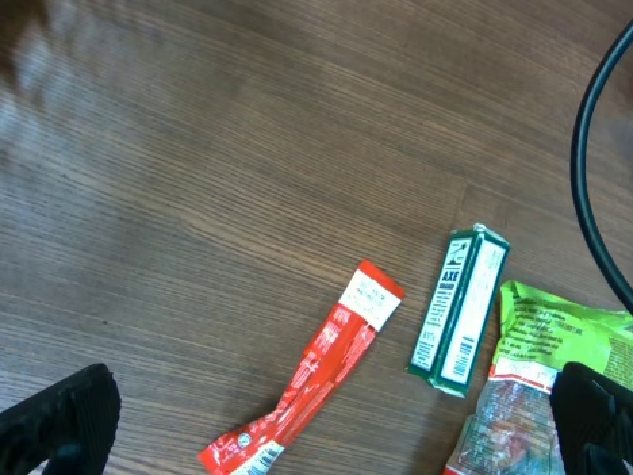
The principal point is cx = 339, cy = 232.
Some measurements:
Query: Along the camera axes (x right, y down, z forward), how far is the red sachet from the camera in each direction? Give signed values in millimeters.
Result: (-50, 118, 236)
